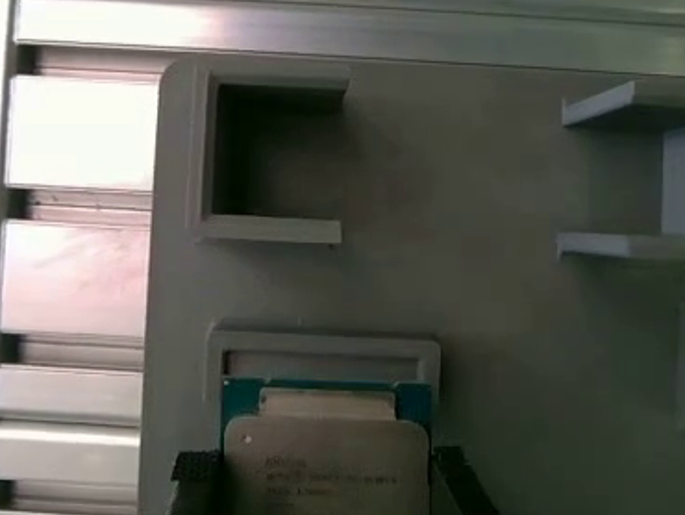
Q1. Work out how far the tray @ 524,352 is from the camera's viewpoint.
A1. 201 millimetres

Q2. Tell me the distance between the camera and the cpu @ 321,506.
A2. 156 millimetres

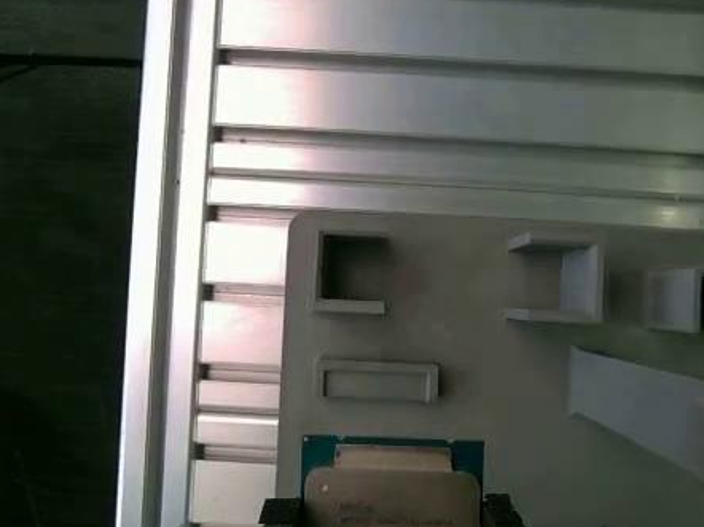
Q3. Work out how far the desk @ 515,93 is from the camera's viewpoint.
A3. 321 millimetres

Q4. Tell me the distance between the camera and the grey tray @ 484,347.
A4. 309 millimetres

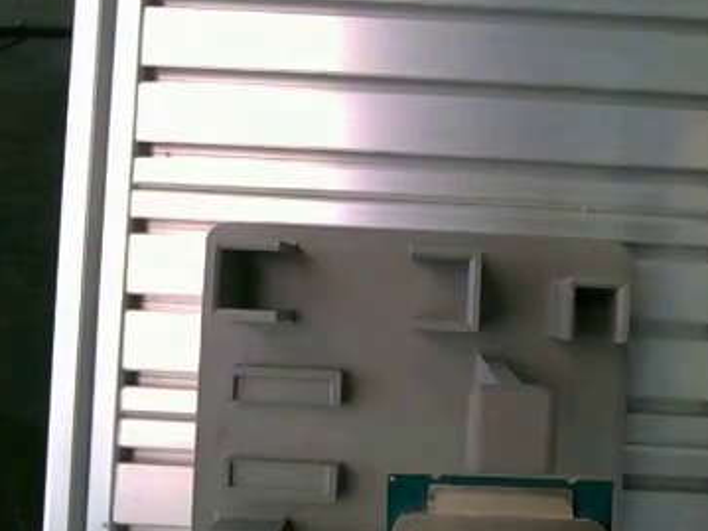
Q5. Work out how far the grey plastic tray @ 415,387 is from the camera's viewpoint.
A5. 397 millimetres

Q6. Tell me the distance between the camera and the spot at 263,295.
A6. 409 millimetres

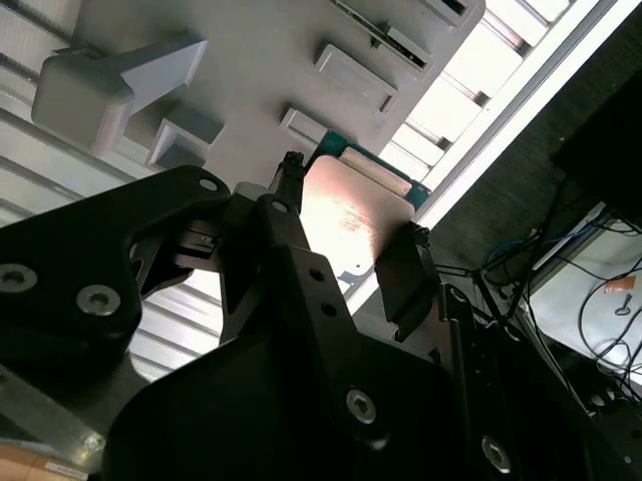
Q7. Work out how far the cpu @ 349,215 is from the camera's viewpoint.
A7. 146 millimetres

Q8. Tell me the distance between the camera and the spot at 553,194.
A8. 1250 millimetres

